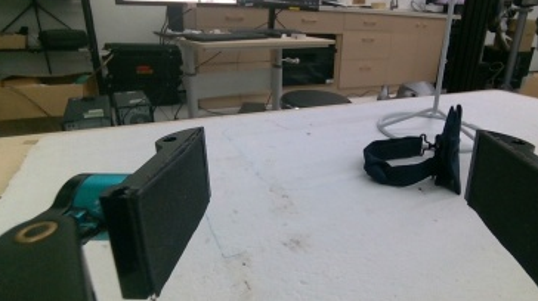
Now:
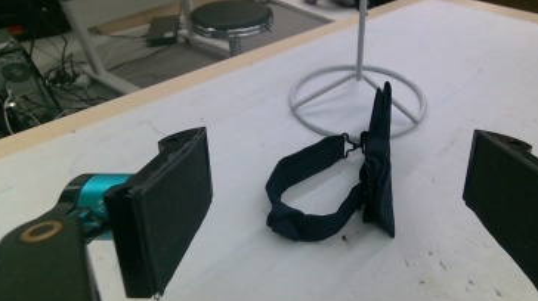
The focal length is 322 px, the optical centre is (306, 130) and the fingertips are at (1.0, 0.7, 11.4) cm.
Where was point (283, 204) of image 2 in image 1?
[375, 157]
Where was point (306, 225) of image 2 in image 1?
[392, 173]
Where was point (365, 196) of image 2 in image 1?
[438, 167]
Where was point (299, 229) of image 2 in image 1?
[386, 175]
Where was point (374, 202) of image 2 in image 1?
[447, 163]
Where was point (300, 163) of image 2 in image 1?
[388, 144]
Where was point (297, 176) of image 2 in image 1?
[384, 155]
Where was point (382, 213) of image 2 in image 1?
[452, 170]
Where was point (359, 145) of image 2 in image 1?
[434, 145]
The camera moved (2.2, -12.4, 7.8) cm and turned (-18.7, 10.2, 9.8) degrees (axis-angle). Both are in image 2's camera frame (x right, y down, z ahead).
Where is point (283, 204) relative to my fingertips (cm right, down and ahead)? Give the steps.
Match in image 1: (375, 157)
Lens distortion: small
Without the rotation = (375, 157) rotated by (18.7, -10.2, -9.8) degrees = (312, 44)
Disparity in y = 44 - 204 = -160 px
Pixels from centre = 44 - 130 = -86 px
Depth = (focal length × move down - pixels from centre × move ahead) / disparity = (322 × (-12.4) - (-86) × 7.8) / (-160) = (-3992.8 - (-670.8)) / (-160) = -3322 / (-160) = 20.8 cm
Right of the camera = (x - centre x) × depth / focal length = (283 - 306) × 20.8 / 322 = -1.5 cm
Down from the camera = (y - centre y) × depth / focal length = (204 - 130) × 20.8 / 322 = 4.8 cm
From the fingertips = (right, down, depth) - fingertips = (-1.5, 4.8, 20.8) - (1.0, 0.7, 11.4) = (-2.5, 4.1, 9.4) cm
If I closed now, would that point be between the fingertips? no
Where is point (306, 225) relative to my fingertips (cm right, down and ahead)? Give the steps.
Match in image 1: (392, 173)
Lens distortion: small
Without the rotation = (392, 173) rotated by (18.7, -10.2, -9.8) degrees = (330, 57)
Disparity in y = 57 - 225 = -168 px
Pixels from centre = 57 - 130 = -73 px
Depth = (focal length × move down - pixels from centre × move ahead) / disparity = (322 × (-12.4) - (-73) × 7.8) / (-168) = (-3992.8 - (-569.4)) / (-168) = -3423.4 / (-168) = 20.4 cm
Right of the camera = (x - centre x) × depth / focal length = (306 - 306) × 20.4 / 322 = 0.0 cm
Down from the camera = (y - centre y) × depth / focal length = (225 - 130) × 20.4 / 322 = 6.0 cm
From the fingertips = (right, down, depth) - fingertips = (0.0, 6.0, 20.4) - (1.0, 0.7, 11.4) = (-1.0, 5.3, 9.0) cm
If I closed now, would that point be between the fingertips? no
